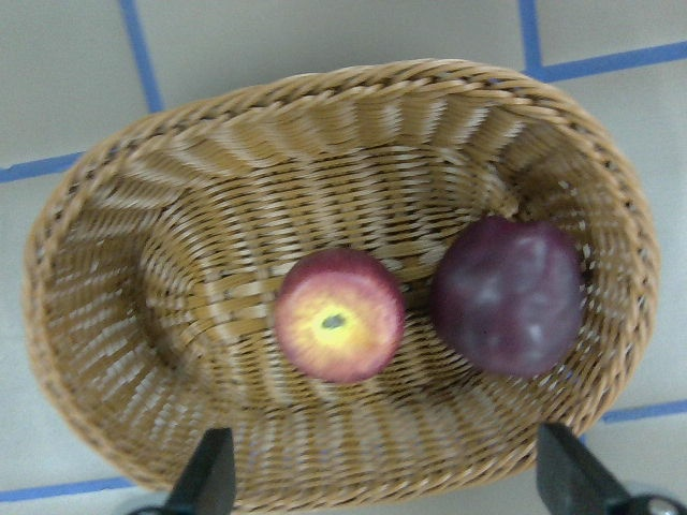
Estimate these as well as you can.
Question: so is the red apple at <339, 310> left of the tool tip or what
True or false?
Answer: true

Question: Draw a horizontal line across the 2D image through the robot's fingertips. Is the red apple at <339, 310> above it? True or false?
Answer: true

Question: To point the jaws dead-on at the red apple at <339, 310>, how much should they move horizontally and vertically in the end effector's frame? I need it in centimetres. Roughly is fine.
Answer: 2 to the left, then 2 up

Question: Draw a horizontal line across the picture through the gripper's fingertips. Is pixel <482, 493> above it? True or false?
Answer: false

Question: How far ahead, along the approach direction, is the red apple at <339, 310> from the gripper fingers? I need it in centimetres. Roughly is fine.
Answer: 10

